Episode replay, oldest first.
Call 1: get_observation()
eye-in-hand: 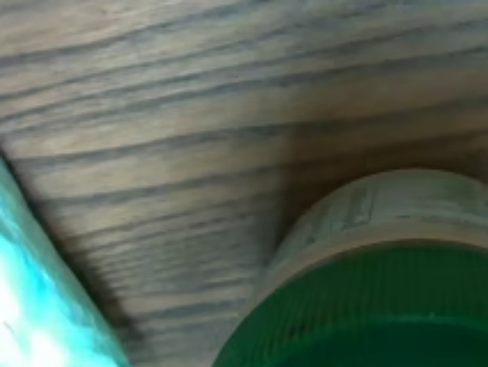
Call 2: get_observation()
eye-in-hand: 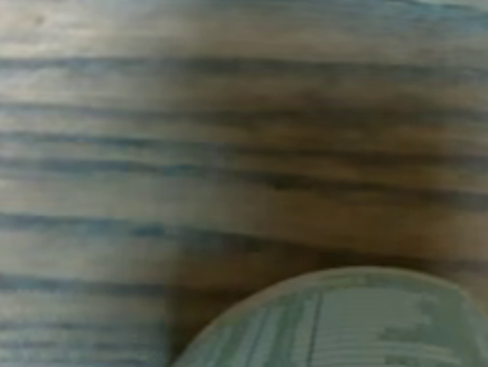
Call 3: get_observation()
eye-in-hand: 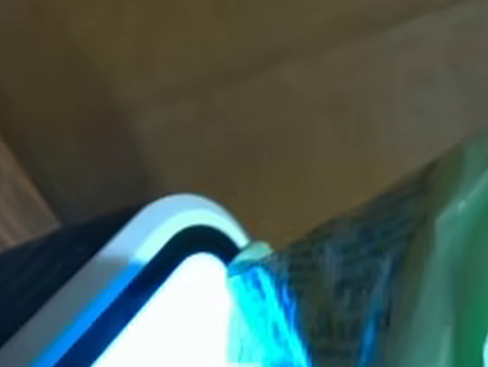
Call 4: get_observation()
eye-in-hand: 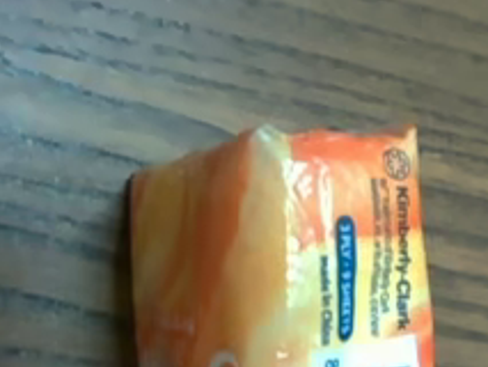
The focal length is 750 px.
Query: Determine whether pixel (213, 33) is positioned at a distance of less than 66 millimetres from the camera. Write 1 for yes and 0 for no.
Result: 0
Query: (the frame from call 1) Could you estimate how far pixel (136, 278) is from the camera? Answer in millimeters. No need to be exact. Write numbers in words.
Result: one hundred seventy-six millimetres
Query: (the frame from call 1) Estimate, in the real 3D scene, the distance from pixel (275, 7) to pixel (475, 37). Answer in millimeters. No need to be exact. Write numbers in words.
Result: forty-one millimetres
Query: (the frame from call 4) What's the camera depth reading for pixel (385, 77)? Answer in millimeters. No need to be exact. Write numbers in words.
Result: one hundred fifty-five millimetres
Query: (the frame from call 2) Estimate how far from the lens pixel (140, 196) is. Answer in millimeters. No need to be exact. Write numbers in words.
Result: one hundred fourteen millimetres
